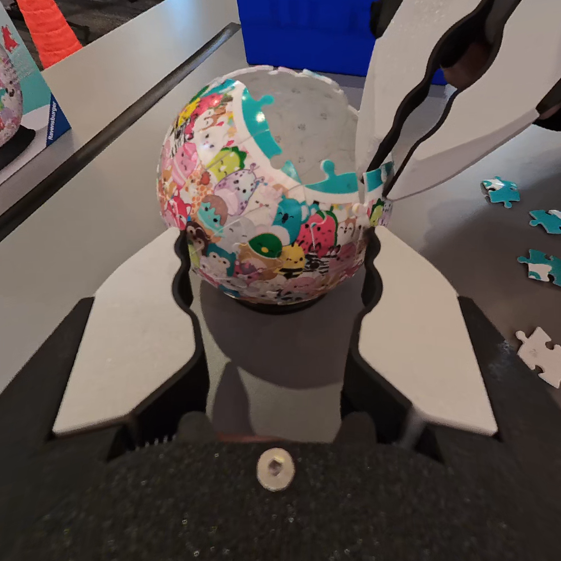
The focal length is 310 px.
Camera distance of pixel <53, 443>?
Approximately 2.3 inches.

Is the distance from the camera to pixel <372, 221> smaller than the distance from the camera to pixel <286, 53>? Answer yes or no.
Yes.

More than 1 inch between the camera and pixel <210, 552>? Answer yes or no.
Yes.

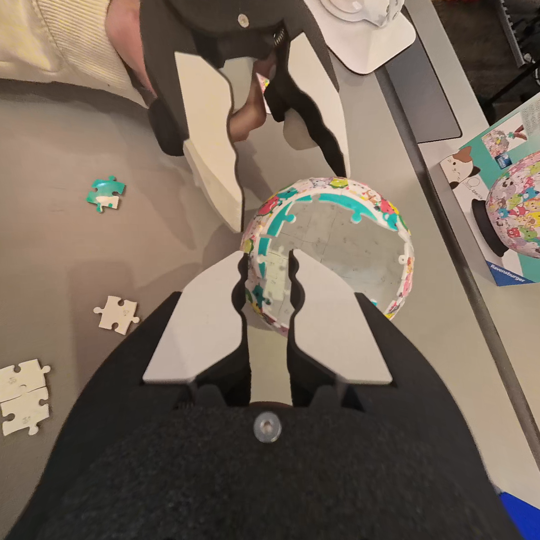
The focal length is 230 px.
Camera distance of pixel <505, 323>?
Approximately 11.8 inches.

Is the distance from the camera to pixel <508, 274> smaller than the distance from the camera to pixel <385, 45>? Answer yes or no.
Yes.

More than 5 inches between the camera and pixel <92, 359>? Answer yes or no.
Yes.

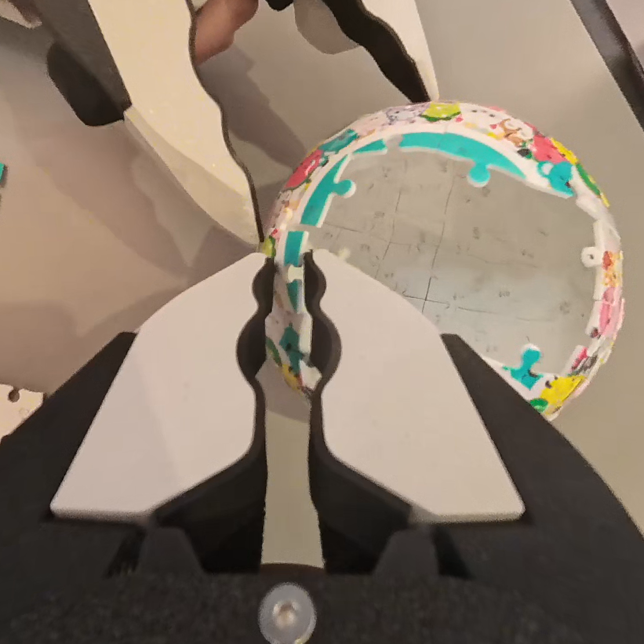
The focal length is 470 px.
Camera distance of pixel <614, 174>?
Approximately 11.4 inches.

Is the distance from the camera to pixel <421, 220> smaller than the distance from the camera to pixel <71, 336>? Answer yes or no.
Yes.

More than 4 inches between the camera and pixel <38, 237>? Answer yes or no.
Yes.

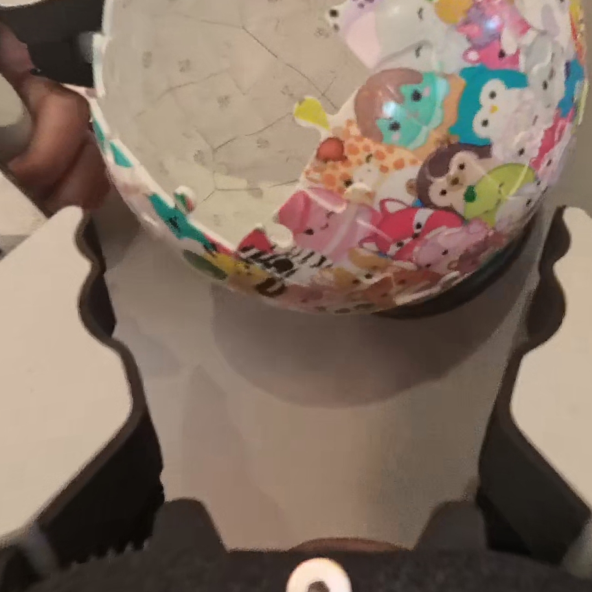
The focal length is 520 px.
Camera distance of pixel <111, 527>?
Approximately 3.0 inches.

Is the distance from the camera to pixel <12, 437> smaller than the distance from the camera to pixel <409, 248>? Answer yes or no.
Yes.

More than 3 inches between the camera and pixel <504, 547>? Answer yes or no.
Yes.

